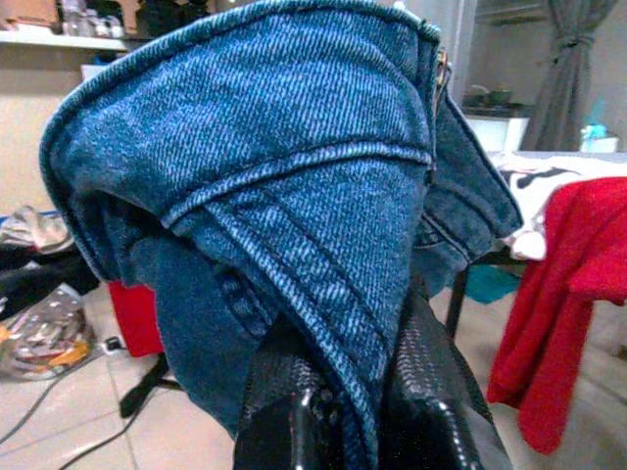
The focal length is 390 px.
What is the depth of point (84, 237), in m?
0.120
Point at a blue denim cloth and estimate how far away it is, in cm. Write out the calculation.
Position in the image: (240, 170)
Edge pixels: (195, 23), (384, 372)
Apparent size = sqrt((384 - 195)^2 + (372 - 23)^2) = 397 px
Actual size: about 6.8 cm
Depth = focal length * actual size / apparent size = 390 * 6.8 / 397 = 6.7 cm
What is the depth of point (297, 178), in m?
0.068
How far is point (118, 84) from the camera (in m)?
0.074
